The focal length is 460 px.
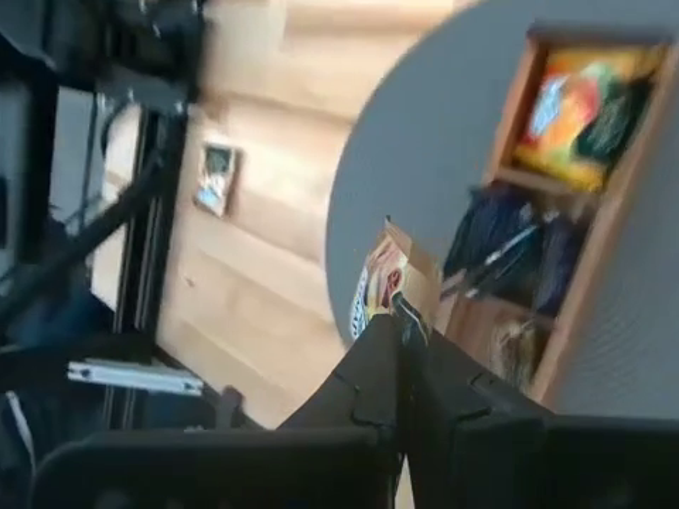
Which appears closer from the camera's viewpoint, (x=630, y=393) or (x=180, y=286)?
(x=630, y=393)

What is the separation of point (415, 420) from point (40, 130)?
823 millimetres

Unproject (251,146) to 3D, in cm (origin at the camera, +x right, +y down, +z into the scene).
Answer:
(-9.3, -11.4, 48.7)

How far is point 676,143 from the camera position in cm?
26.4

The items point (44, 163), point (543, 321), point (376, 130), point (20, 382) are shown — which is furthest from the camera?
point (44, 163)

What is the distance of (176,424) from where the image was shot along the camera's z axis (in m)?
0.602

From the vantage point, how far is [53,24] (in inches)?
16.89

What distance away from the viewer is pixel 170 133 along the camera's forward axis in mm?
542

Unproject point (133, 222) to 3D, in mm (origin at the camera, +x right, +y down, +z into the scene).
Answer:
(-265, -41, 595)

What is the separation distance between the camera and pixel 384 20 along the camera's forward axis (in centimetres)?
38.3

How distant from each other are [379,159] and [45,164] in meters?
0.615

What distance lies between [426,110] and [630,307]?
0.662 ft

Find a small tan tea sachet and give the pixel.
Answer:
[384,284]

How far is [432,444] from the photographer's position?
0.072 metres

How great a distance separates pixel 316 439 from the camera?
3.5cm

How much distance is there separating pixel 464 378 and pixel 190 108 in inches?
20.94

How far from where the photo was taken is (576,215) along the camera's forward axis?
25.5 centimetres

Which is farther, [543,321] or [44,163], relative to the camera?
[44,163]
